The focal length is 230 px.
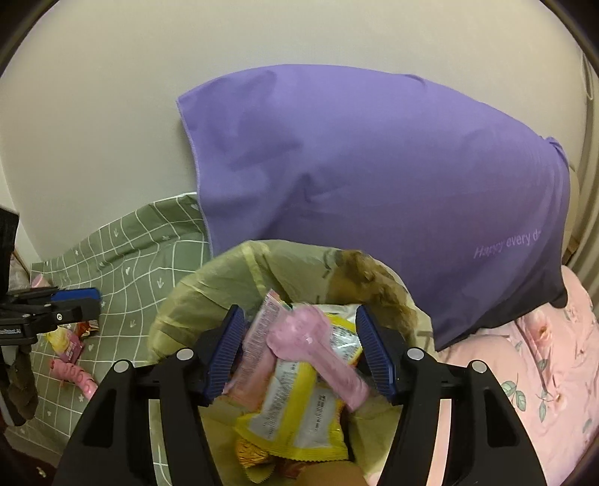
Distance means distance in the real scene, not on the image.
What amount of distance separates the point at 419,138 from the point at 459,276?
260mm

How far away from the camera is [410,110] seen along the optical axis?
0.232 metres

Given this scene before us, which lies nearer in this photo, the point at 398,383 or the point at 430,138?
the point at 398,383

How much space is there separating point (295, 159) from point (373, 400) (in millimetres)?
229

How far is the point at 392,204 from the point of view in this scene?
0.838 feet

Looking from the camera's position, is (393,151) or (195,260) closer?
(393,151)

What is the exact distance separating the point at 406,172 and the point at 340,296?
0.167 m

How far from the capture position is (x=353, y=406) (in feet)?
0.386

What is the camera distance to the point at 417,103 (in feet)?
0.773

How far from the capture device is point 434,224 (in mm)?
280

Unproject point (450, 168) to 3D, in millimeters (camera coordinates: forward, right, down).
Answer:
(249, 205, -113)

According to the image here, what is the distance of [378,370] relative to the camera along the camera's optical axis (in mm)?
75

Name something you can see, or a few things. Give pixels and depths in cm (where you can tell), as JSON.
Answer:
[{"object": "pink floral quilt", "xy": [532, 374]}, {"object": "pink tube wrapper", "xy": [75, 378]}, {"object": "bag", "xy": [210, 295], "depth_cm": 21.1}, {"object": "purple pillow", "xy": [374, 180], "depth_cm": 24.2}, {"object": "pink stick wrapper", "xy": [258, 337], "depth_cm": 16.4}, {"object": "small yellow-pink packet", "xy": [67, 344]}]

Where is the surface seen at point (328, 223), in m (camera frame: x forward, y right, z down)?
(0.257, 0.032, -0.031)

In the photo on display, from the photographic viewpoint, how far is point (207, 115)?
24.4cm

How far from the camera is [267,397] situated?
0.415ft

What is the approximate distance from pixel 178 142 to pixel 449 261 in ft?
1.555

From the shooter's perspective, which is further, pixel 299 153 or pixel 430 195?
pixel 430 195
